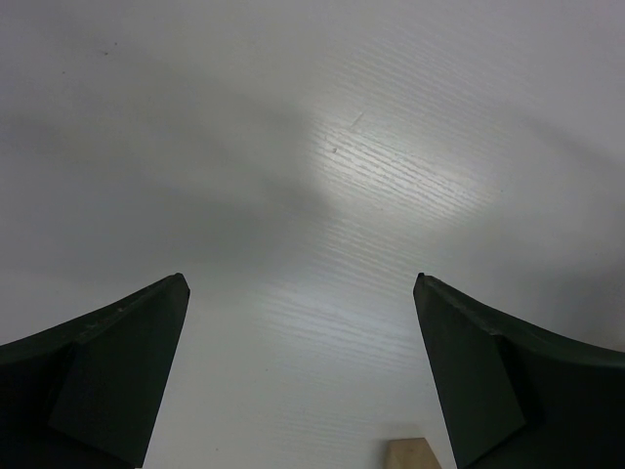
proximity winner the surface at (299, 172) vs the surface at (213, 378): The surface at (299, 172).
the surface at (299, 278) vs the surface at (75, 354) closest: The surface at (75, 354).
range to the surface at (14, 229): 0.191 m.
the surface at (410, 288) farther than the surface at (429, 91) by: 0.037 m.
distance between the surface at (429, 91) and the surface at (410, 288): 0.117 m.
